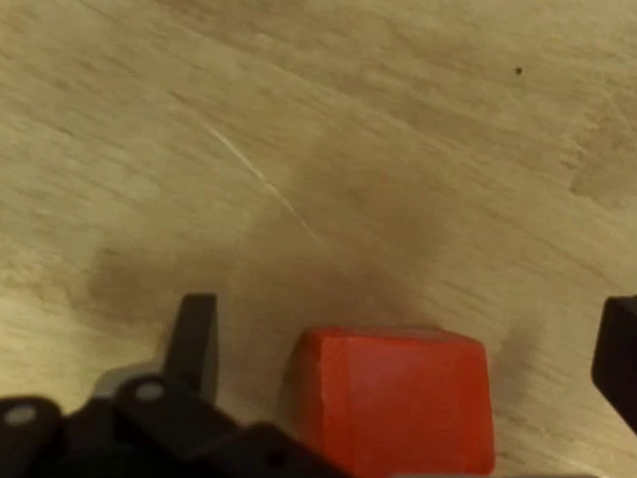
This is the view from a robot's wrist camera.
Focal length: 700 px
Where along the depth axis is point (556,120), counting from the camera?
around 0.185 m
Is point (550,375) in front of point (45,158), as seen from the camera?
nope
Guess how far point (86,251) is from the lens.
around 0.175 m
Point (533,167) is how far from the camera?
around 0.187 m
